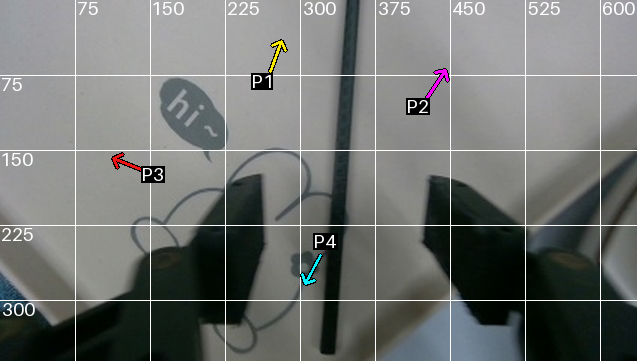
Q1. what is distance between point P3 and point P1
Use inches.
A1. Around 3.1 inches.

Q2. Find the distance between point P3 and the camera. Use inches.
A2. About 5.0 inches.

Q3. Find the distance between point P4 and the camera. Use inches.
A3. 5.1 inches, roughly.

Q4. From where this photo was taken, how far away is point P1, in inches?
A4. Point P1 sits about 4.9 inches away.

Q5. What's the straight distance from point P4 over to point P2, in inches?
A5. About 3.9 inches, straight-line.

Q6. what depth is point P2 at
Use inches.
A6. Looks like 4.8 inches.

